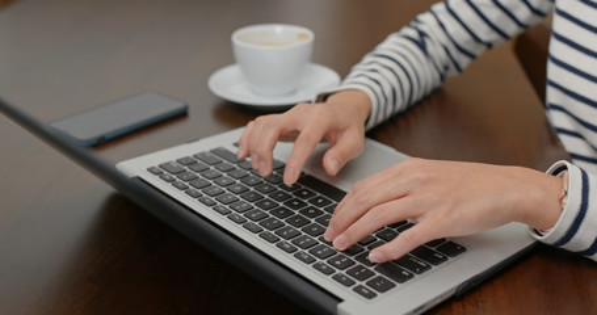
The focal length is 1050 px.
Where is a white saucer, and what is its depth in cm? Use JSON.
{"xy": [246, 96], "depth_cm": 112.6}
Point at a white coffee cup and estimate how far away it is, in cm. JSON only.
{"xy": [273, 57], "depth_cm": 110.8}
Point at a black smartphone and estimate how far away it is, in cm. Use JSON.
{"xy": [120, 117], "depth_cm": 106.8}
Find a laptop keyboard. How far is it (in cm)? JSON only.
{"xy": [297, 218], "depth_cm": 85.3}
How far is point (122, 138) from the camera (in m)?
1.038
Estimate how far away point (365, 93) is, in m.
1.065
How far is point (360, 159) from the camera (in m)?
0.976
